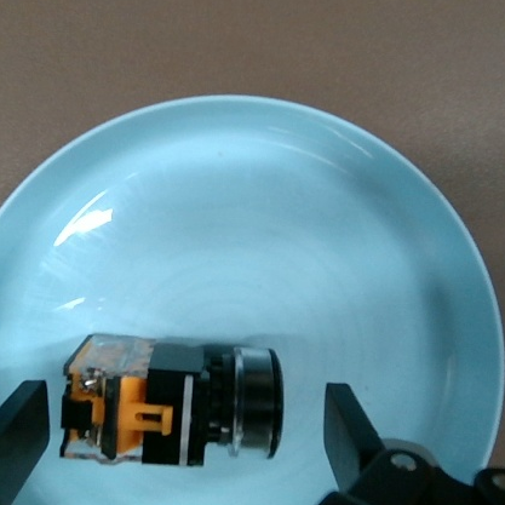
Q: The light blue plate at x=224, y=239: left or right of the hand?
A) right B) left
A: A
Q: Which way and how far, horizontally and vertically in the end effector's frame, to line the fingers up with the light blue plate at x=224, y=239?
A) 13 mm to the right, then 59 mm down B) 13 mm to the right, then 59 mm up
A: B
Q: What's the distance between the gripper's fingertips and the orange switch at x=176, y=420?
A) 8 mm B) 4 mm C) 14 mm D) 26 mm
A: D
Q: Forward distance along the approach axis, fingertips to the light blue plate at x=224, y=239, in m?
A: 0.006 m
